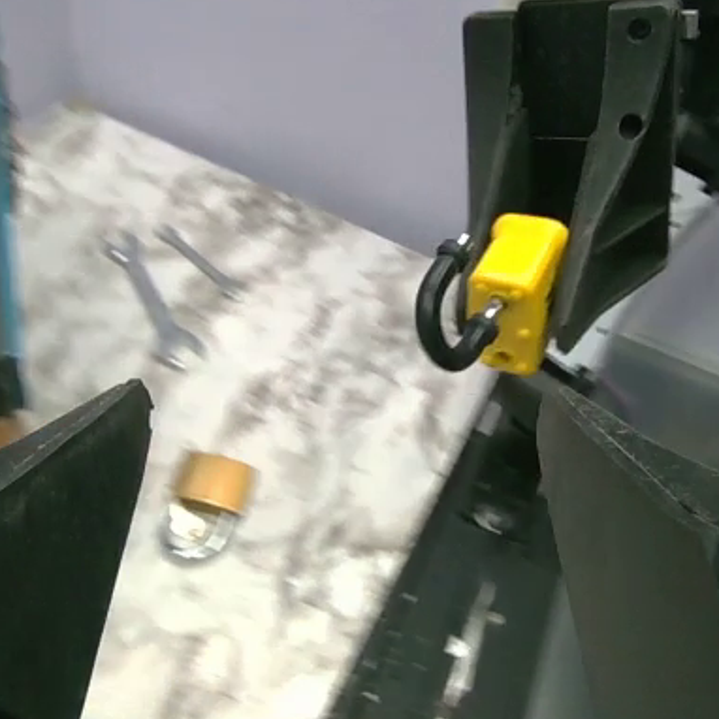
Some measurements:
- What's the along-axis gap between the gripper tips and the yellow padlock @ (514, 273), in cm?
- Around 8.4 centimeters
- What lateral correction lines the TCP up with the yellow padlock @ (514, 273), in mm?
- Right 52 millimeters
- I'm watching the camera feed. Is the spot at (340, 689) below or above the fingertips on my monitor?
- Below
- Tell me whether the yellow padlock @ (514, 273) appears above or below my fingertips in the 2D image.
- Above
